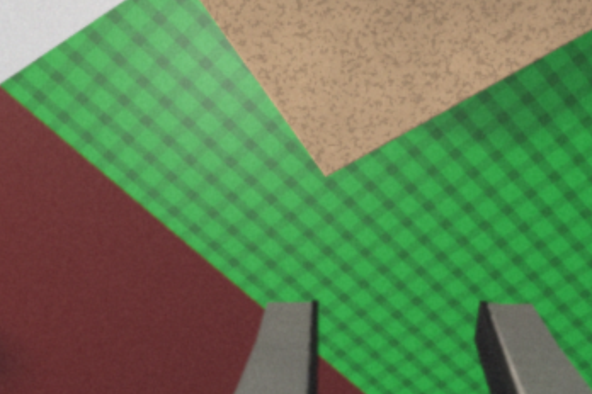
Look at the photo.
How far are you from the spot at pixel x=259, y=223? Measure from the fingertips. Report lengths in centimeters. 18.4 cm.
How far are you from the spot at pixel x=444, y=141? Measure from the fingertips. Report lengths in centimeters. 16.7 cm.
